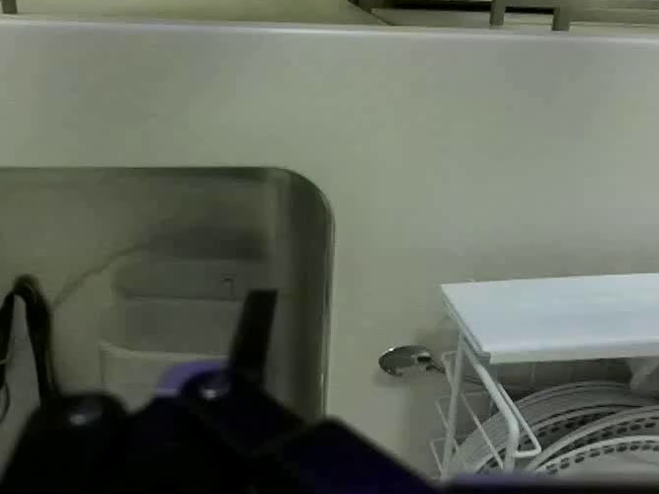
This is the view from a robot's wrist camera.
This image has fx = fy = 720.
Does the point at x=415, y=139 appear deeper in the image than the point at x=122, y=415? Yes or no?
Yes.
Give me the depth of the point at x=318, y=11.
~109.0 cm.
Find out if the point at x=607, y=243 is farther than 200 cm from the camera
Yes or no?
No.
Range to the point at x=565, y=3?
~80.1 cm.
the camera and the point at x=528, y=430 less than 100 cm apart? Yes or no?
Yes.
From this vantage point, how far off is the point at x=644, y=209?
~61.0 cm.
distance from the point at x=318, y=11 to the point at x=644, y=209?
~64.5 cm.
